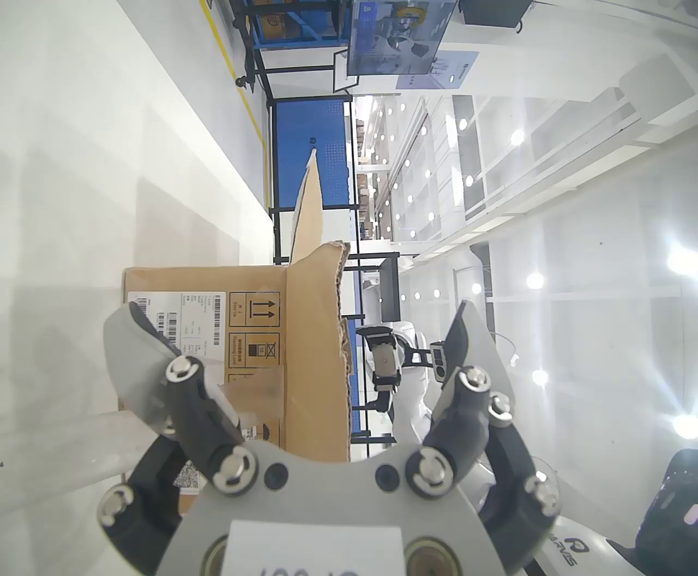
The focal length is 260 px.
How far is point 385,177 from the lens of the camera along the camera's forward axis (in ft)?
17.731

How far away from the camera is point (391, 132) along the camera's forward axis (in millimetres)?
4964

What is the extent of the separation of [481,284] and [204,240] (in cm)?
537.6

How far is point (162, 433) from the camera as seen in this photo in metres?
0.077

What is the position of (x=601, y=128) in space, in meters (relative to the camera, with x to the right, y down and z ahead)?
(3.646, -2.234, 3.200)

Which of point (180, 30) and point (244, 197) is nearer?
point (244, 197)

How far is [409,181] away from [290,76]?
3.158m

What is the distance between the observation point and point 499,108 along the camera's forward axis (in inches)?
154.39

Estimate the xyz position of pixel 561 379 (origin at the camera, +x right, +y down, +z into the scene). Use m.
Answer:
(3.287, 1.247, 3.586)

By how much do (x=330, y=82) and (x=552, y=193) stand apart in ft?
11.687

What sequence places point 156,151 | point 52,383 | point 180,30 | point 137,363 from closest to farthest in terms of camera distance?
point 137,363 → point 52,383 → point 156,151 → point 180,30

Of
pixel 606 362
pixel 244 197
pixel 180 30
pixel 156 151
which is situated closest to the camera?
pixel 156 151

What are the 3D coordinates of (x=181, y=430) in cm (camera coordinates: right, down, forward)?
(-4.0, 3.6, 6.7)

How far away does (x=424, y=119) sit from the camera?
4527 mm

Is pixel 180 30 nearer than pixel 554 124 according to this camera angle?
Yes

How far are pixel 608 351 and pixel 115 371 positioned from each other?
478.8cm

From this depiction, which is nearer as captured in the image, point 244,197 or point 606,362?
point 244,197

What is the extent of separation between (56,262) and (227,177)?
392 millimetres

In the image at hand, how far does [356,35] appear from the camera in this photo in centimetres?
207.9

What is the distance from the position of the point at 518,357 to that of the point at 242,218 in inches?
196.82

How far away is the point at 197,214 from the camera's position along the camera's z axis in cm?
39.0

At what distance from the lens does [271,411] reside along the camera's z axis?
0.761ft

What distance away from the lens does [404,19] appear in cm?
194.9
